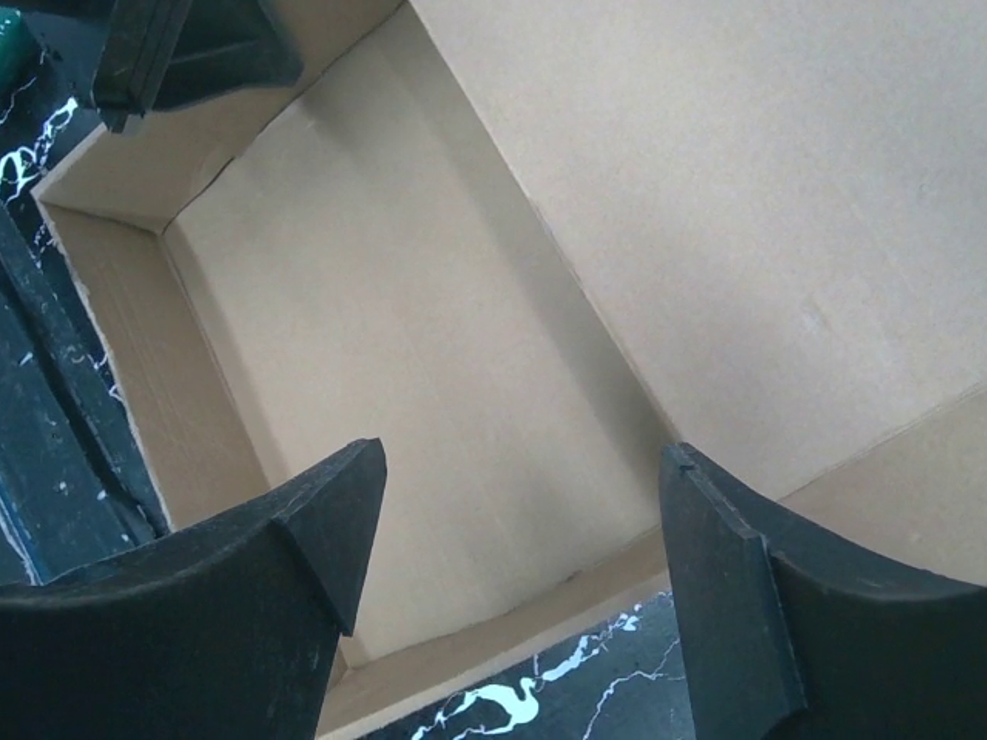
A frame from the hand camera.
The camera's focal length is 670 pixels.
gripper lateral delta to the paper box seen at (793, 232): 3.1 inches right
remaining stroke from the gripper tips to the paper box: 3.0 inches
